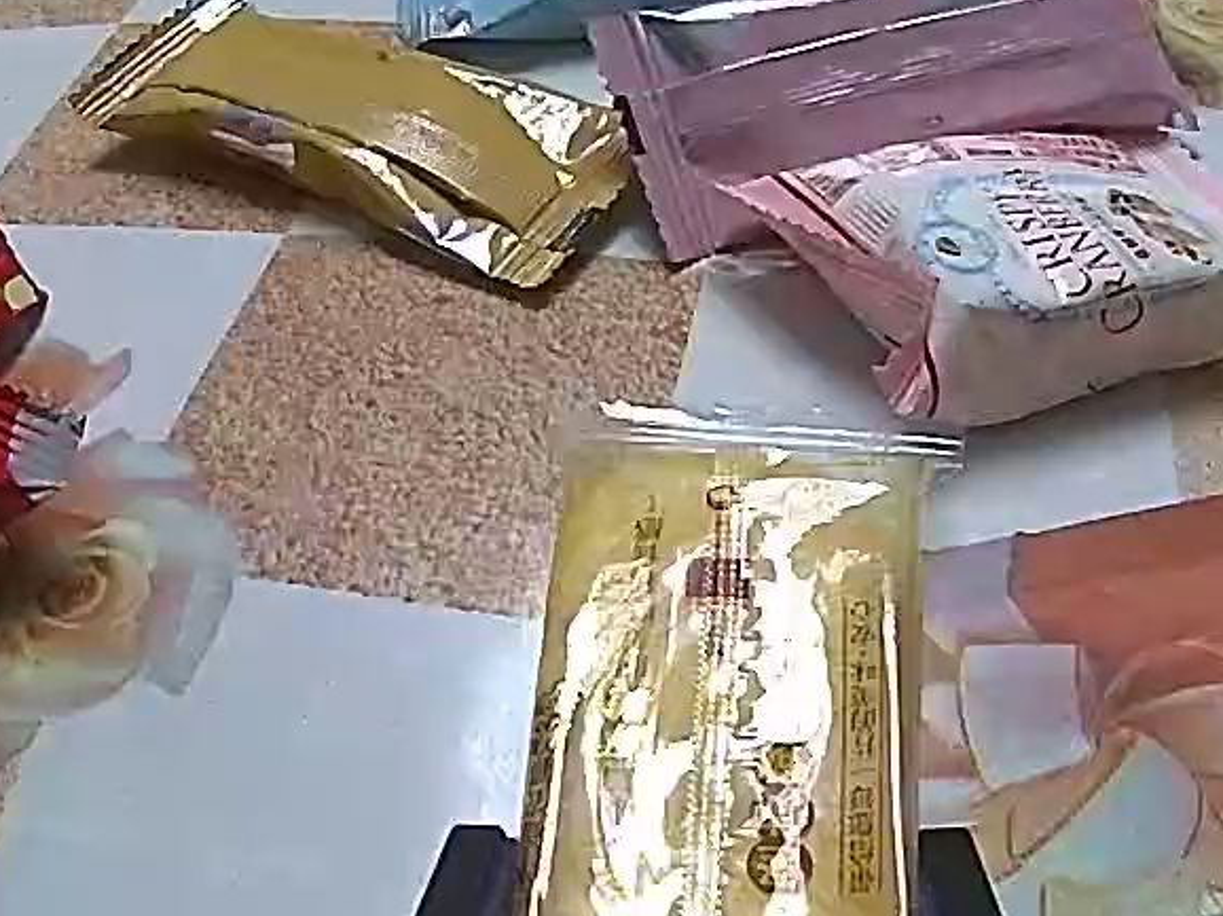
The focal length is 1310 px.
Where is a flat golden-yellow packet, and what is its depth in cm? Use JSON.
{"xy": [724, 783], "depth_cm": 11.8}
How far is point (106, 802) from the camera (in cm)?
13.0
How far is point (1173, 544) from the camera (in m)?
0.15
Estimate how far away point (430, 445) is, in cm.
16.1
